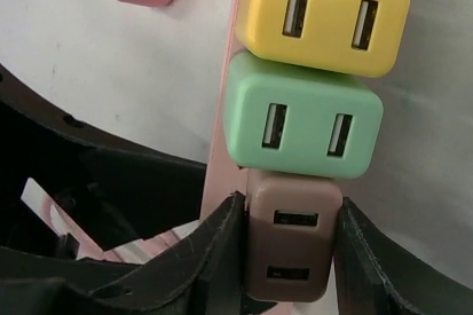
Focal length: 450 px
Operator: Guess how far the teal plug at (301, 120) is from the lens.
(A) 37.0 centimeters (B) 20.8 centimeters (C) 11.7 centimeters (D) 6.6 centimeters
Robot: C
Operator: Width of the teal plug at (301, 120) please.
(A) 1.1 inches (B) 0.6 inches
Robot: A
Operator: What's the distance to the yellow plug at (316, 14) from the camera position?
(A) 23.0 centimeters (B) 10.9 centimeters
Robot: B
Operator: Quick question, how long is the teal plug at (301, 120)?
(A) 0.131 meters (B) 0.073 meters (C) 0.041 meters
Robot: C
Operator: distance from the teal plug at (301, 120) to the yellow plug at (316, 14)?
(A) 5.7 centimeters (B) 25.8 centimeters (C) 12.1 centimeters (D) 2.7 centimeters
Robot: D
